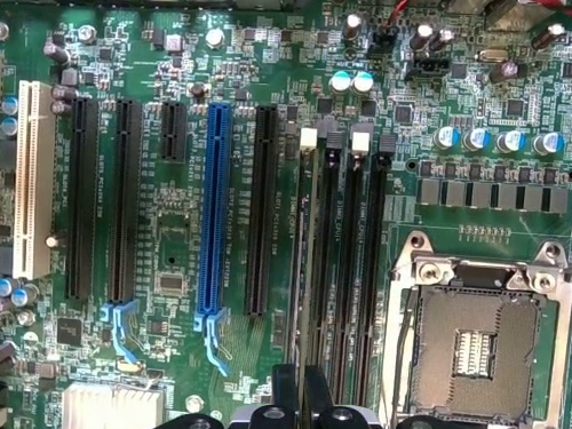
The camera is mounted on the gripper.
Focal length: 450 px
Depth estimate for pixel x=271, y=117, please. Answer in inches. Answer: ~7.5 inches
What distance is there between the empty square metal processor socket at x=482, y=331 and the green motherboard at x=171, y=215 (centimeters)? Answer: ~14.6 centimeters
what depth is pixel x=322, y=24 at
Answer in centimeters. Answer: ~19.5 centimeters
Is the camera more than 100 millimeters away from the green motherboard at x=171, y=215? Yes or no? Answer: Yes
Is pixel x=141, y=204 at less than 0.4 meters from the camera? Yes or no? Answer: Yes
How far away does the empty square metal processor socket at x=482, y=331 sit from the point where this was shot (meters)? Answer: ~0.199 meters
